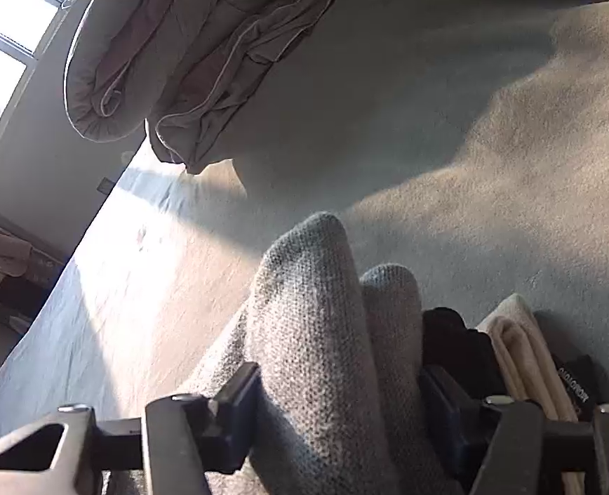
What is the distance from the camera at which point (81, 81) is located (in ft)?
2.237

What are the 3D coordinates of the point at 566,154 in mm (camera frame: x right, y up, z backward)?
(125, 45, -225)

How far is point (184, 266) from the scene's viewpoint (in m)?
0.594

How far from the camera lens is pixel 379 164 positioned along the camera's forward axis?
35.0 centimetres

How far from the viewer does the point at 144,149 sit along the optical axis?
1204 mm

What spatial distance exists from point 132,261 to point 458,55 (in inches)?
25.06

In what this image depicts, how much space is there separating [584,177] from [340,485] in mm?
182

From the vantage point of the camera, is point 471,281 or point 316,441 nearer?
point 316,441

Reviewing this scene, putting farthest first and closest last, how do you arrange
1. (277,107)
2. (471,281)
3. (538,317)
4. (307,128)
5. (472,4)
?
(277,107) → (307,128) → (472,4) → (471,281) → (538,317)

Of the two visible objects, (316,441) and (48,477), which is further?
(316,441)

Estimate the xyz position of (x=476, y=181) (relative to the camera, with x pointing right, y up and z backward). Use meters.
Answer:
(0.093, 0.036, -0.269)

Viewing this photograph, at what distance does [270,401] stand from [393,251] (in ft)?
0.624

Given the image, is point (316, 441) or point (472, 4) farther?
point (472, 4)

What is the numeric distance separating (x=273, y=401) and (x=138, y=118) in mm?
687

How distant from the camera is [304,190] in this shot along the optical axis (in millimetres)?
427

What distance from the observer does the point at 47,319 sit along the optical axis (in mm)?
1347

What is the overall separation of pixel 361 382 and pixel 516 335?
0.076 meters

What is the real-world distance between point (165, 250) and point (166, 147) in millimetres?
207

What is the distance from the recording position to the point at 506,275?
0.231 m

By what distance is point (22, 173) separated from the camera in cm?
232.4

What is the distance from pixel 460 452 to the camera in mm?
93

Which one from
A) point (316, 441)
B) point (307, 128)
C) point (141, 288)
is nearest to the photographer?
point (316, 441)

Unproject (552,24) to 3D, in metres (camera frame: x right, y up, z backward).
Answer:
(0.142, 0.131, -0.258)
